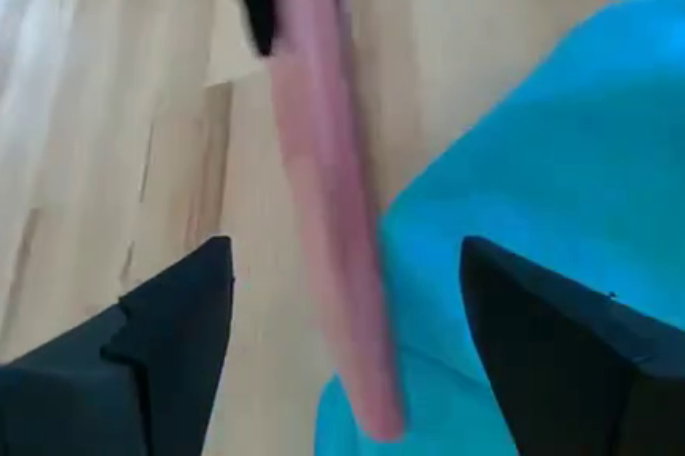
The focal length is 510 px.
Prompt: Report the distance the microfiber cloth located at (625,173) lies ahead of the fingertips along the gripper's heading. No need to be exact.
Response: around 9 centimetres

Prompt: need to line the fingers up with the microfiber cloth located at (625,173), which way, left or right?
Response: right

